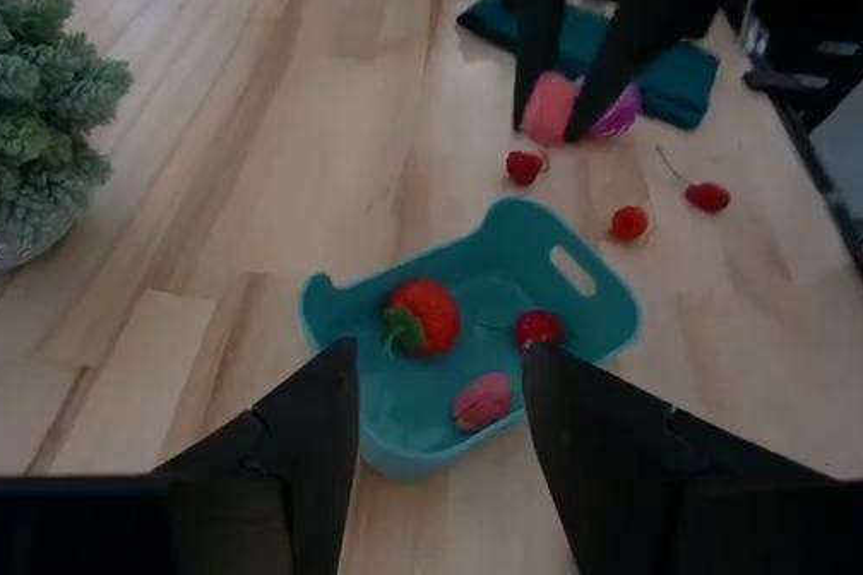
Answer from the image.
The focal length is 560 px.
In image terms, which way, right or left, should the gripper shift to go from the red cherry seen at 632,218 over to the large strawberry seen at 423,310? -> left
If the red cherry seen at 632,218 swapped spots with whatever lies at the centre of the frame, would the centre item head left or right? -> right
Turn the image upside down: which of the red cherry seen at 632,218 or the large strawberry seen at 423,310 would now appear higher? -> the large strawberry
